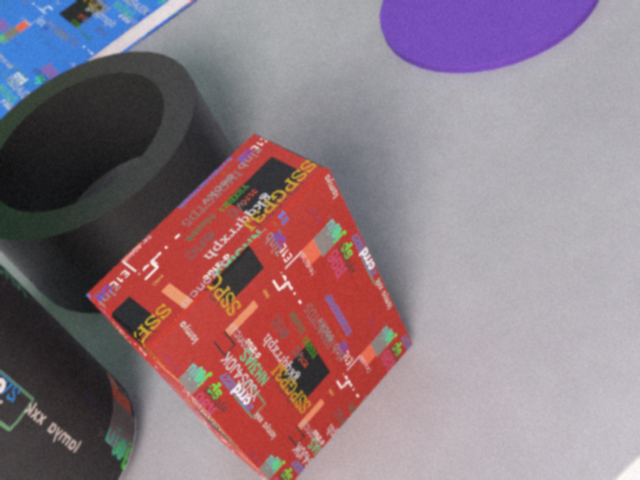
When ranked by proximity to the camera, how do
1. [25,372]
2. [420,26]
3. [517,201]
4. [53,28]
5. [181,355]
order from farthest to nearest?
[53,28], [420,26], [517,201], [25,372], [181,355]

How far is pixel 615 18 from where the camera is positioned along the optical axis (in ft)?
1.162

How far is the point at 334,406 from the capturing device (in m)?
0.270

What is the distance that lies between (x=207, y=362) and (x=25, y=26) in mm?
348

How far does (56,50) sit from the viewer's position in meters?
0.471

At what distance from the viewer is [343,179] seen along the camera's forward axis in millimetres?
349

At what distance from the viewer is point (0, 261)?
0.390 metres

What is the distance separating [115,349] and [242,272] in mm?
133

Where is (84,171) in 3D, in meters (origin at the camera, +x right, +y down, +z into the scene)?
(-0.108, -0.031, 0.397)

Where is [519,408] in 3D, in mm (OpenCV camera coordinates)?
(60, 51, 262)

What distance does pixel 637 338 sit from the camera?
0.863 feet

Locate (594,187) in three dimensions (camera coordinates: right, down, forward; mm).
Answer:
(96, -18, 304)

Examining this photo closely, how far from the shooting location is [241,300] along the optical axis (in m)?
0.222

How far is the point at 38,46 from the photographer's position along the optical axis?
48.0cm

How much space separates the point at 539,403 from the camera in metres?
0.260

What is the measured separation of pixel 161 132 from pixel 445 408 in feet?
0.483

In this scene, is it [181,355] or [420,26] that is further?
[420,26]

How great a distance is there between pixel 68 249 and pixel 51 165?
0.080 m

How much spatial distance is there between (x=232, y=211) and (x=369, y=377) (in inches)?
3.23

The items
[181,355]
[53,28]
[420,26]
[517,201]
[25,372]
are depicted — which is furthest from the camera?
[53,28]

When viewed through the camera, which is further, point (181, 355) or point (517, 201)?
point (517, 201)

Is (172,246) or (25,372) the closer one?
(172,246)

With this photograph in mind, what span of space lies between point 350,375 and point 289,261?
0.057 metres
